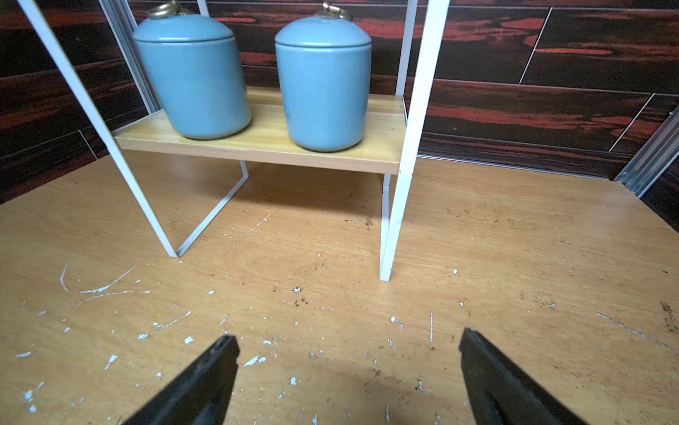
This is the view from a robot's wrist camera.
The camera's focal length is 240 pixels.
what depth is the floor at pixel <256, 359> at
(Unit: meters) A rough figure will do.
Answer: 0.24 m
does the blue canisters at pixel <194, 78> sit further than 0.14 m away from the lens
(Y/N)
Answer: Y
Let me know the depth of the spot at <143, 276>. (Unit: meters) A rough figure will do.
Answer: 0.31 m
please estimate depth for the spot at <268, 366>
(Unit: meters) A rough figure will do.
Answer: 0.23 m
